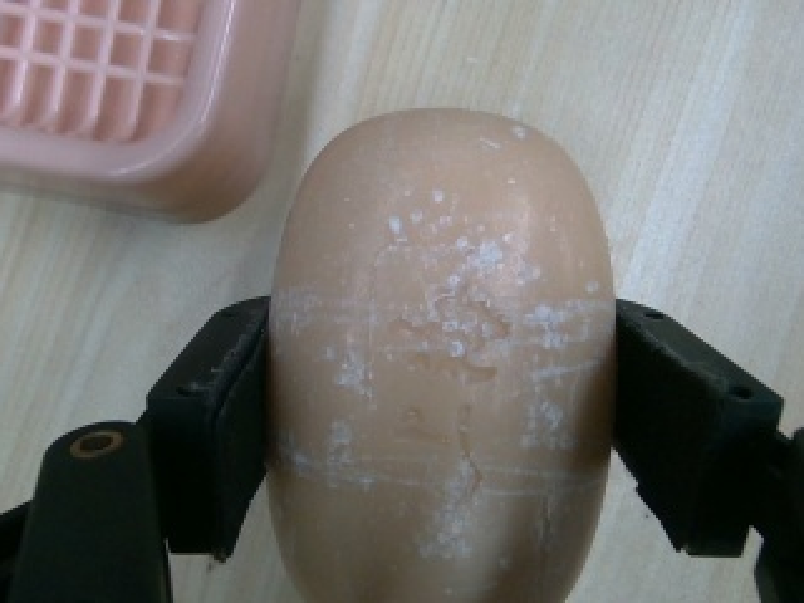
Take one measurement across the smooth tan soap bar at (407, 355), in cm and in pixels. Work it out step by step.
Actual size ≈ 5.2 cm
Edges: (272, 355), (614, 355)
Apparent size = 614 - 272 = 342 px
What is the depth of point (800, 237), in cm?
13.1
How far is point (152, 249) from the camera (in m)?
0.13
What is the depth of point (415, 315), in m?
0.07
